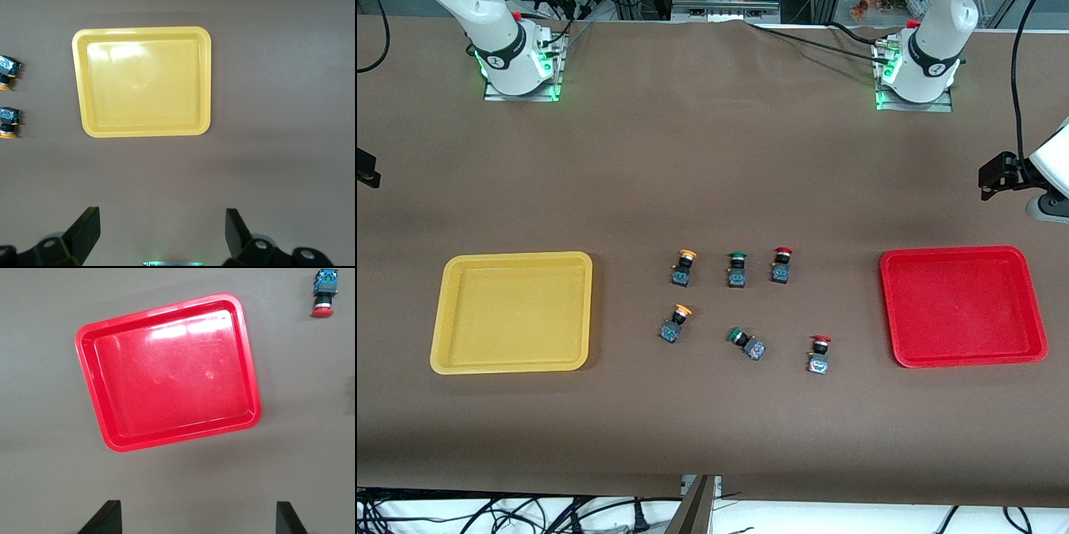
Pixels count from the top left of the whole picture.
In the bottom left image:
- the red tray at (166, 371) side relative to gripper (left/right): left
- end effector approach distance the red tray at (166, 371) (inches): 15.1
